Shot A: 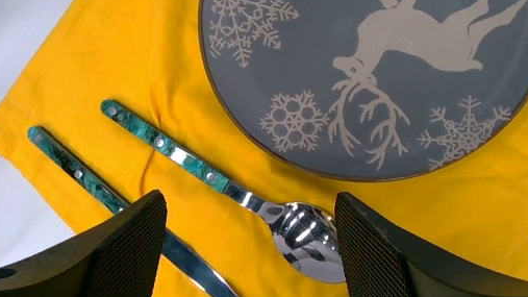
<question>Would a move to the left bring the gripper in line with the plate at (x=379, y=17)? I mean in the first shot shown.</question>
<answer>No.</answer>
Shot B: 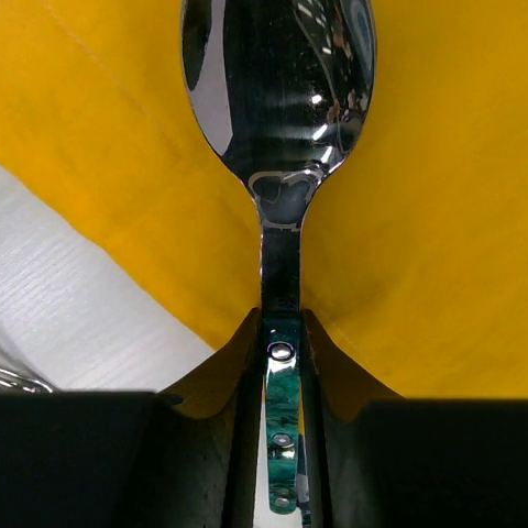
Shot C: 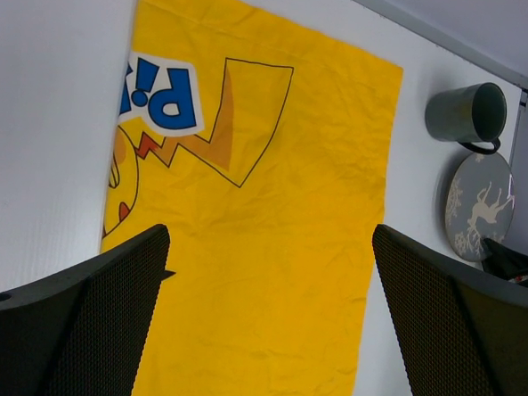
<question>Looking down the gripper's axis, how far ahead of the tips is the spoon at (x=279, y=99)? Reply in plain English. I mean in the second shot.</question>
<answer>Ignoring sideways offset, the spoon at (x=279, y=99) is ahead of the fingertips along the tool axis by 0.7cm.</answer>
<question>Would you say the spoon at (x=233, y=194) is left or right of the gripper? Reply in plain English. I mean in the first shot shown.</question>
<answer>With respect to the fingers, the spoon at (x=233, y=194) is located on the left.</answer>
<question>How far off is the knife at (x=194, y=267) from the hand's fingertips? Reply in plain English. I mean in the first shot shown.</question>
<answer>Measured from the fingertips, the knife at (x=194, y=267) is 15.4cm away.</answer>
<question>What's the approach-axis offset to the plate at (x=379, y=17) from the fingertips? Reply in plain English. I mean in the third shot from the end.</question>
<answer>Ignoring sideways offset, the plate at (x=379, y=17) is ahead of the fingertips along the tool axis by 15.0cm.</answer>
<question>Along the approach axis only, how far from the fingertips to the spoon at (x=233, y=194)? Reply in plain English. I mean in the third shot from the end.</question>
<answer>Along the tool axis, the spoon at (x=233, y=194) sits beyond the tool tip by 7.2cm.</answer>
